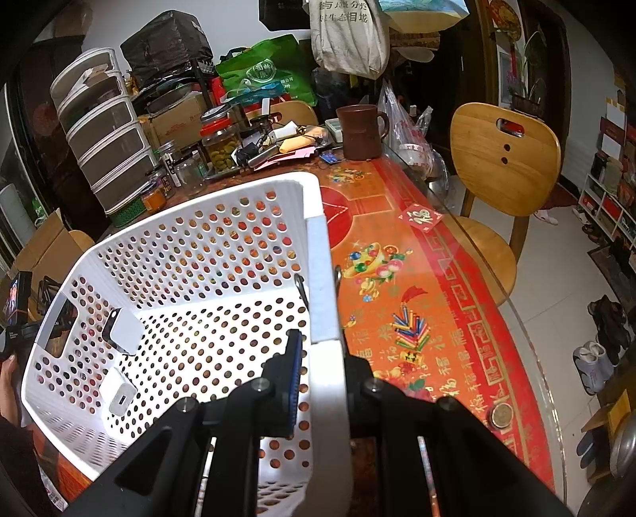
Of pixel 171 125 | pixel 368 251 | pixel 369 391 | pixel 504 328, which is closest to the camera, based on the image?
pixel 369 391

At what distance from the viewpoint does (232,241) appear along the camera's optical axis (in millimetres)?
217

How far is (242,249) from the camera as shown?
0.23 m

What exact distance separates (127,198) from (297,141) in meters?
0.55

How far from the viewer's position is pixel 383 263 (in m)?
0.27

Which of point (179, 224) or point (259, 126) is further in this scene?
point (259, 126)

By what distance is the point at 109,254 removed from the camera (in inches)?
8.56

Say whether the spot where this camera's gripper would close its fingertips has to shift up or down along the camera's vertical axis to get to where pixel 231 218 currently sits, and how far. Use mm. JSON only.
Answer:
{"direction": "up", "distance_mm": 84}

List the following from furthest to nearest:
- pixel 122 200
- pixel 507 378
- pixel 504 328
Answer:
pixel 122 200
pixel 504 328
pixel 507 378

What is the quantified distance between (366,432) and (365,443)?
116mm

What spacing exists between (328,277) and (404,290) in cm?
16.1

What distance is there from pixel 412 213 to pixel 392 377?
23.5cm

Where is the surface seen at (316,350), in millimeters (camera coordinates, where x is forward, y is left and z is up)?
(82, 0, -27)

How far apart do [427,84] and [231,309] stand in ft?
3.37

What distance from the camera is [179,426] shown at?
56 millimetres

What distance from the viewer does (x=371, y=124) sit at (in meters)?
0.43

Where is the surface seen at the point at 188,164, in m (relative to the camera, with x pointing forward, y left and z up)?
(0.510, 0.319, 0.273)

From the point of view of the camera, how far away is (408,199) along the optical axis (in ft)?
1.15

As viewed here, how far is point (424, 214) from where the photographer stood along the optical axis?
31.7 cm

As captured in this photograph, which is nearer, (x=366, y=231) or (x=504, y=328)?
(x=504, y=328)

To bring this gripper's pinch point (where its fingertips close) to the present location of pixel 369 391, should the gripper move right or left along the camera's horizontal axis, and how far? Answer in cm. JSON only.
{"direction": "right", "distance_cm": 1.8}

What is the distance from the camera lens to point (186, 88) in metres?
0.70

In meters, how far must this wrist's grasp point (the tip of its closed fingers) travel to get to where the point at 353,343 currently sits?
0.09

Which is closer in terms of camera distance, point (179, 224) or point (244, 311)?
point (179, 224)

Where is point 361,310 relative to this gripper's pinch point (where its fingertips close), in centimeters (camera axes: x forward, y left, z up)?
(10.5, -4.4, -0.1)

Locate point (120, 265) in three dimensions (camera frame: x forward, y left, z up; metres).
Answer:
(0.230, 0.241, 0.008)

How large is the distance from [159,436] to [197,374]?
17.5 cm
